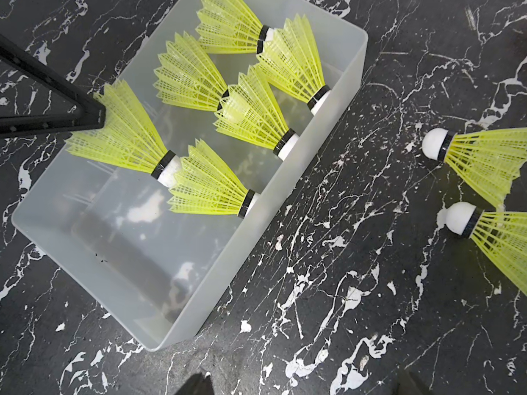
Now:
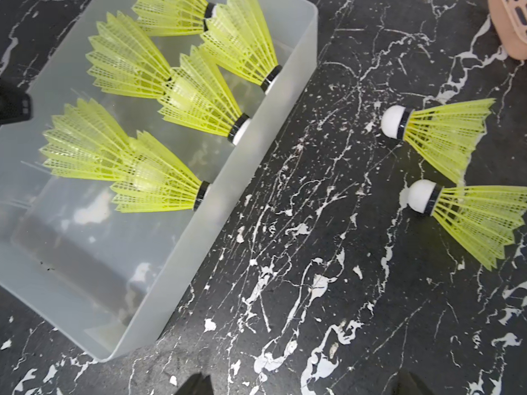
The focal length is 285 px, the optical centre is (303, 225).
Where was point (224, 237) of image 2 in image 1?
[264, 244]
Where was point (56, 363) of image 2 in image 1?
[102, 349]
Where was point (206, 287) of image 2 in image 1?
[244, 290]
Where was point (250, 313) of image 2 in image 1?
[284, 319]
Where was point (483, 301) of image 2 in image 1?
[519, 328]
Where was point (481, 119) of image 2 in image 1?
out of view
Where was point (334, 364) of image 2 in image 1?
[363, 377]
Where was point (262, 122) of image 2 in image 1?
[308, 138]
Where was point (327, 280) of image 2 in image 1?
[361, 294]
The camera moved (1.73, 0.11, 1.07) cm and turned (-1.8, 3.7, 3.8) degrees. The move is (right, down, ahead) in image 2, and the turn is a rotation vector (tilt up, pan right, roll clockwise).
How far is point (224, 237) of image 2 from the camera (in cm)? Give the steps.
In image 1: (264, 244)
Lens distortion: small
Corrected for the turn = (264, 244) rotated by (1.8, -3.7, -3.8) degrees = (246, 238)
Shift in x = 246 - 224 = 22 px
Pixels from centre = 246 - 303 = -57 px
Depth = (focal length * move right - pixels from centre * move ahead) / shift = (285 * 1.73 - (-57) * 1.07) / 22 = (493.05 - (-60.99)) / 22 = 554.04 / 22 = 25.2 cm
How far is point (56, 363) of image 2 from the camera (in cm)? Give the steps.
In image 1: (102, 349)
Lens distortion: small, but non-square pixels can throw off triangulation
Depth by eye: about 24.7 cm
